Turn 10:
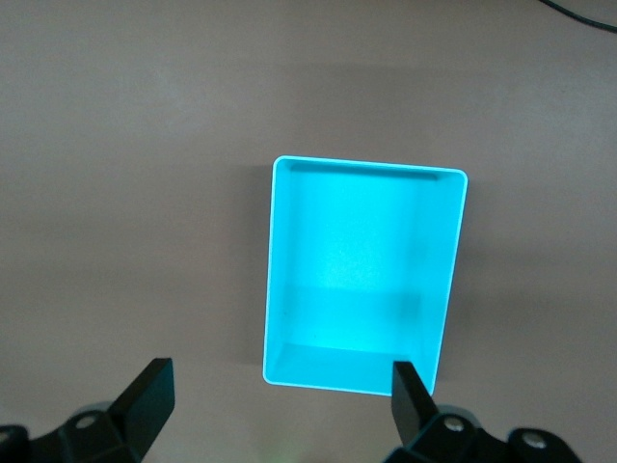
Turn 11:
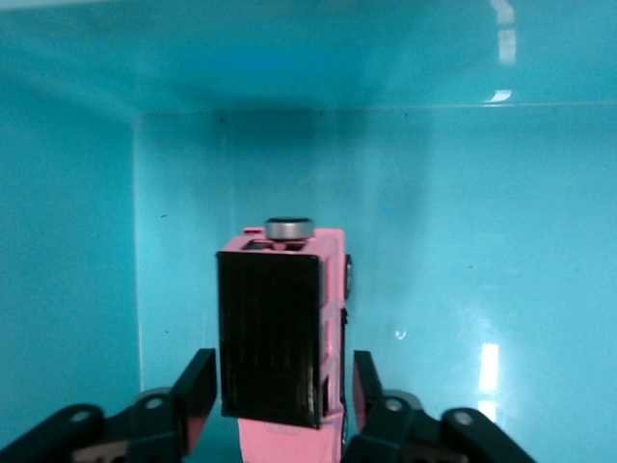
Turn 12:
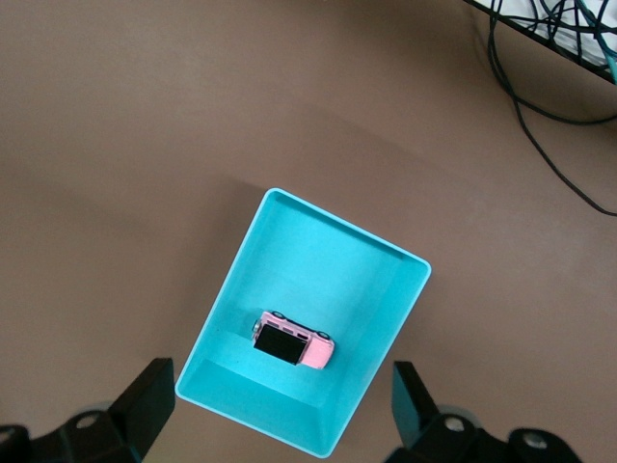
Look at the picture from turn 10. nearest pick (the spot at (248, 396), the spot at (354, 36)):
The spot at (354, 36)
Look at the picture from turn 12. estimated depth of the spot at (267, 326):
52.9 cm
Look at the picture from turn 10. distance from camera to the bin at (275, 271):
50.9 cm
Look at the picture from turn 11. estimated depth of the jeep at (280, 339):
13.5 cm
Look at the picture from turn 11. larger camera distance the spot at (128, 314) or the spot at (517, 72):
The spot at (128, 314)
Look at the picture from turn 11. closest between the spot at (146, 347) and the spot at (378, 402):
The spot at (378, 402)
